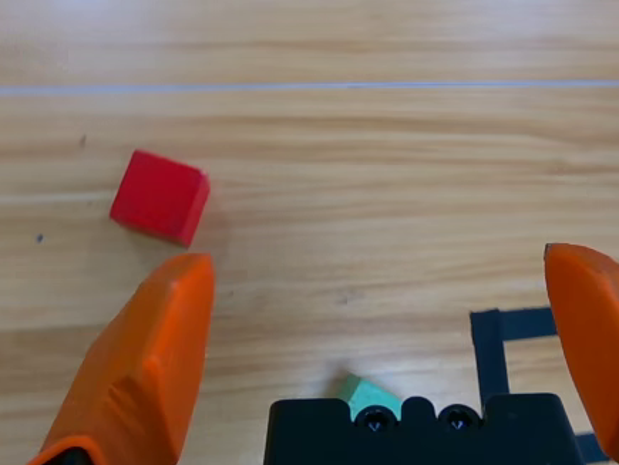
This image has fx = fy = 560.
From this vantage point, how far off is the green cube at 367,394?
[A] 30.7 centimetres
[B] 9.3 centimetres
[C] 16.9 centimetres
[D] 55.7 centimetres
A
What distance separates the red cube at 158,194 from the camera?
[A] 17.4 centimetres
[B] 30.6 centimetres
B
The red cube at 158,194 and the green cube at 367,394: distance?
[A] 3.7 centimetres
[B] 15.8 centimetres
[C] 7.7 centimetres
B
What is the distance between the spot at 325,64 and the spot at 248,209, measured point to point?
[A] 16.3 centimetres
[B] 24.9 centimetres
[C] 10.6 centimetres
C
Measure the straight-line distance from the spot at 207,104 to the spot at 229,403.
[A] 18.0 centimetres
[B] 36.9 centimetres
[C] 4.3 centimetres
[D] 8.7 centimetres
A
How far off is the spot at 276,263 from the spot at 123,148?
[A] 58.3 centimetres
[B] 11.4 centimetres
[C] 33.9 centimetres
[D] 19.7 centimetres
B
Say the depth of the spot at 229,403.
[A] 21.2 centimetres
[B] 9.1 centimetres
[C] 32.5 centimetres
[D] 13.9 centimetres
C
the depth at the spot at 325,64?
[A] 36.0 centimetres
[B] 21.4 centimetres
A
